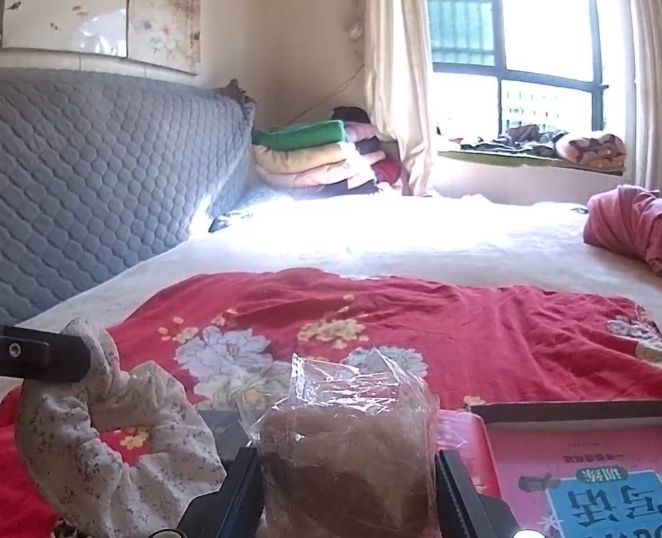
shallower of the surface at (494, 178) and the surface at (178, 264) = the surface at (178, 264)
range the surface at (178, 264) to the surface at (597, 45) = 3.8 meters
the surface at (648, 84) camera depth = 2.2 meters
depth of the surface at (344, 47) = 2.7 meters
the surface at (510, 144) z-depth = 3.0 meters
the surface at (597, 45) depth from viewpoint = 2.9 meters
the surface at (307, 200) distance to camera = 1.9 meters
